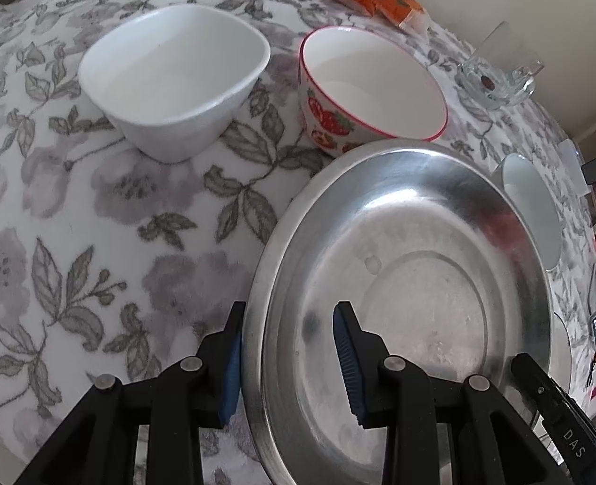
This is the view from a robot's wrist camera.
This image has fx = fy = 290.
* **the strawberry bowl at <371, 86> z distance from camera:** 9 in
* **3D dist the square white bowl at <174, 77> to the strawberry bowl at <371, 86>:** 7 in
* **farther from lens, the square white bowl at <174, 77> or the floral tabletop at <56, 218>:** The square white bowl
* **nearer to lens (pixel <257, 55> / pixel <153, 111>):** Pixel <257, 55>
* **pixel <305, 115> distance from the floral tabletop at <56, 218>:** 7 in
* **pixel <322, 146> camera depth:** 8 in
